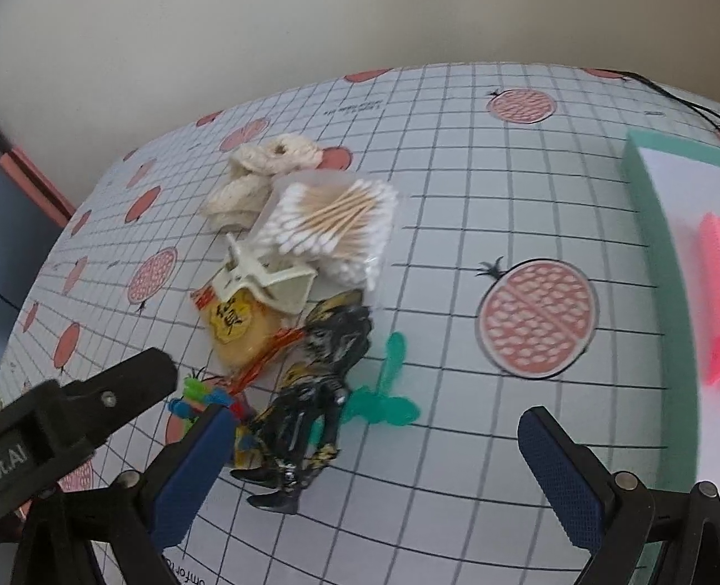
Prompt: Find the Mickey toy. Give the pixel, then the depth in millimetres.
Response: can't see any Mickey toy

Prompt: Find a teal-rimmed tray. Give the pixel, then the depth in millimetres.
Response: (651, 226), 141mm

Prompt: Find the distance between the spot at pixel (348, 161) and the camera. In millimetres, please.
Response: 272

